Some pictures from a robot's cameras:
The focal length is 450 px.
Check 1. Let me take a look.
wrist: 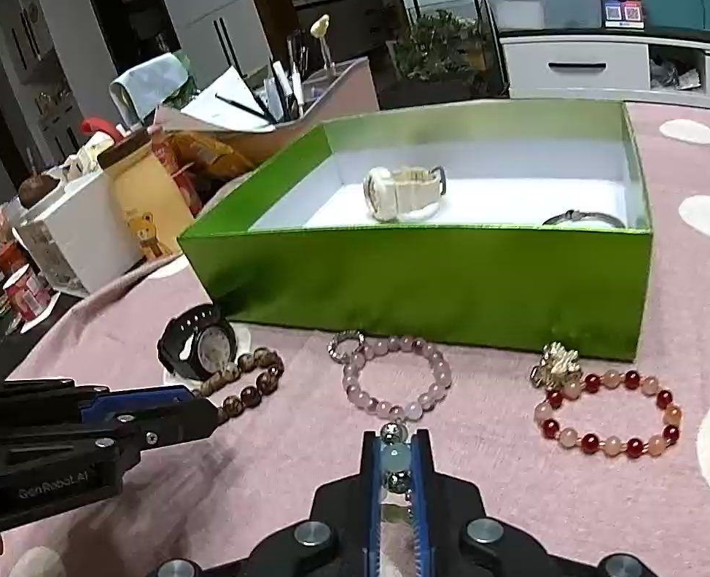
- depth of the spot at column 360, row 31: 3.338 meters.
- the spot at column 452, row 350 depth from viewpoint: 0.232 meters.
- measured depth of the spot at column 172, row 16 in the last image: 2.563 meters.
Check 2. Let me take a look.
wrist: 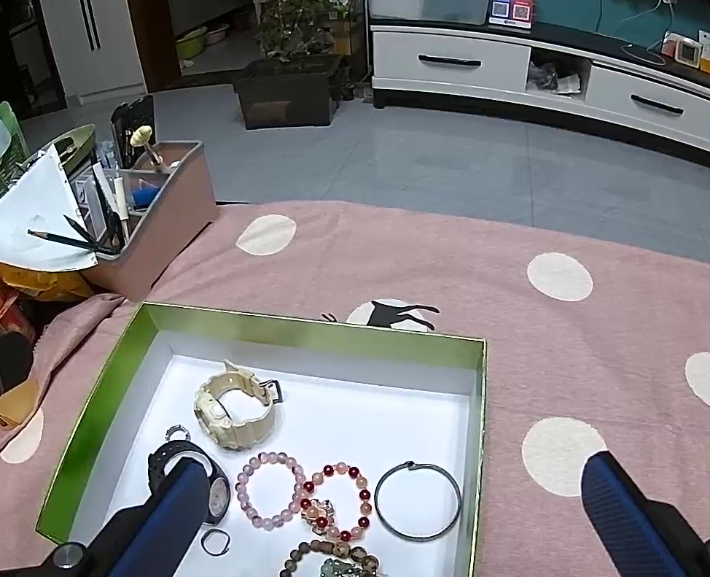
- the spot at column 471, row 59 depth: 1.498 meters.
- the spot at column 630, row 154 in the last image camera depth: 1.507 meters.
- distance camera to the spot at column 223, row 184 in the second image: 1.458 meters.
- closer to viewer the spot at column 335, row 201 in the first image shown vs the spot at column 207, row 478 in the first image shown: The spot at column 207, row 478 in the first image shown.
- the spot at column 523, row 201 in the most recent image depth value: 1.283 meters.
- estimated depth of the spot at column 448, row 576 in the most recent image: 0.246 meters.
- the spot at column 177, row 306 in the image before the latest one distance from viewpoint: 0.366 meters.
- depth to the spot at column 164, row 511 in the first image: 0.200 meters.
